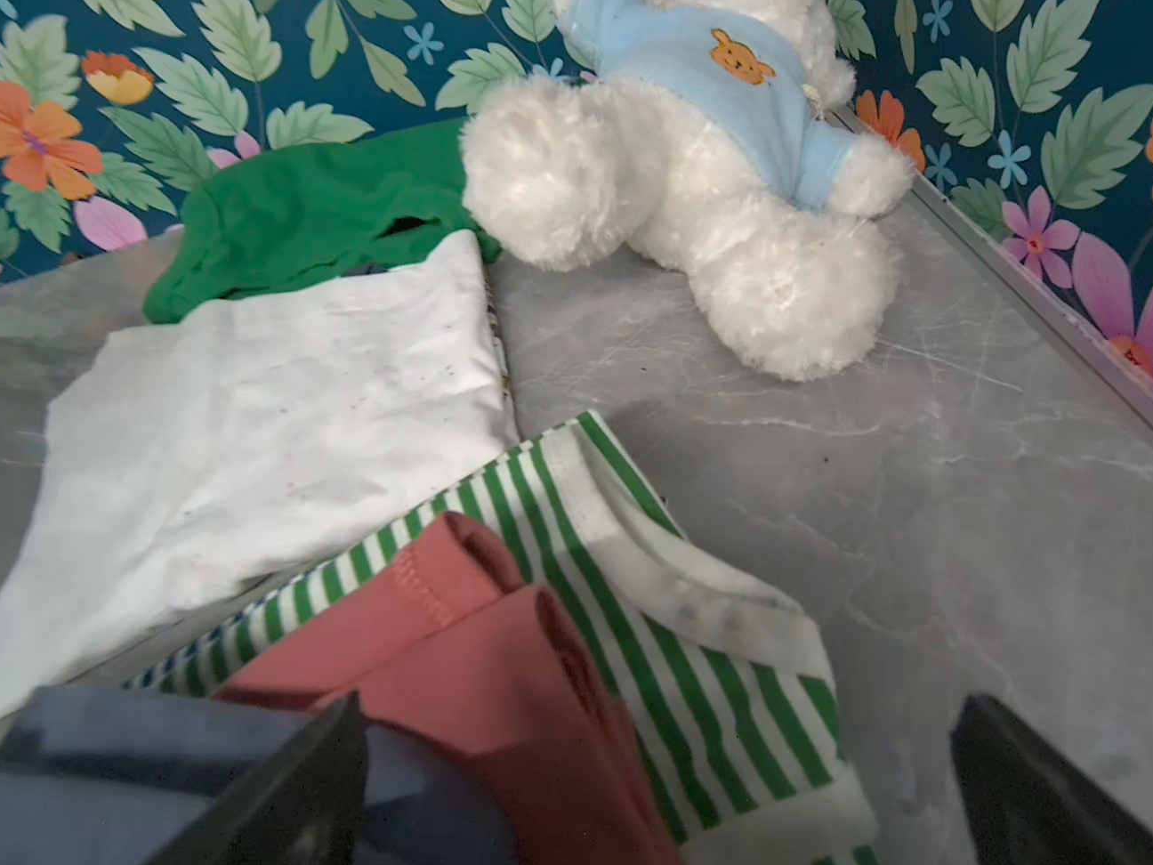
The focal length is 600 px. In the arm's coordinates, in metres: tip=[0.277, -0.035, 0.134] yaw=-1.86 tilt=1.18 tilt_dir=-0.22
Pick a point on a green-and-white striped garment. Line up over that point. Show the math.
Green-and-white striped garment: at (757, 791)
Where the gripper would land: (683, 802)
Error right in the picture ≈ 0.016 m
Error up in the picture ≈ 0.002 m
Picture right, in the arm's axes = (cos(yaw), sin(yaw)) = (cos(-1.86), sin(-1.86)) = (-0.285, -0.958)
Picture up, in the arm's axes = (-sin(yaw), cos(yaw)) = (0.958, -0.285)
Move = error right · picture right + error up · picture up = 0.016 · (-0.285, -0.958) + 0.002 · (0.958, -0.285) = (-0.003, -0.016) m
Goal = tip + move = (0.277, -0.035) + (-0.003, -0.016) = (0.274, -0.051) m
Length of the move = √((-0.003)² + (-0.016)²) = 0.016 m
Lined up before the move (within 0.02 m)? 0.016 < 0.02, so yes
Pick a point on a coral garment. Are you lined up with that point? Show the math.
Coral garment: at (461, 654)
Where the gripper would land: (683, 802)
Error right in the picture ≈ -0.044 m
Error up in the picture ≈ 0.021 m
Picture right, in the arm's axes = (cos(yaw), sin(yaw)) = (cos(-1.86), sin(-1.86)) = (-0.285, -0.958)
Picture up, in the arm's axes = (-sin(yaw), cos(yaw)) = (0.958, -0.285)
Move = error right · picture right + error up · picture up = -0.044 · (-0.285, -0.958) + 0.021 · (0.958, -0.285) = (0.033, 0.036) m
Goal = tip + move = (0.277, -0.035) + (0.033, 0.036) = (0.310, 0.001) m
Length of the move = √(0.033² + 0.036²) = 0.049 m
Lined up (within 0.02 m)? 0.049 ≥ 0.02, so no
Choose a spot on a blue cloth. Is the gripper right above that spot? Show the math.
Blue cloth: at (704, 53)
Where the gripper would land: (683, 802)
Error right in the picture ≈ 0.027 m
Error up in the picture ≈ 0.274 m
Picture right, in the arm's axes = (cos(yaw), sin(yaw)) = (cos(-1.86), sin(-1.86)) = (-0.285, -0.958)
Picture up, in the arm's axes = (-sin(yaw), cos(yaw)) = (0.958, -0.285)
Move = error right · picture right + error up · picture up = 0.027 · (-0.285, -0.958) + 0.274 · (0.958, -0.285) = (0.255, -0.104) m
Goal = tip + move = (0.277, -0.035) + (0.255, -0.104) = (0.532, -0.139) m
Length of the move = √(0.255² + (-0.104)²) = 0.275 m
Lined up (within 0.02 m)? 0.275 ≥ 0.02, so no
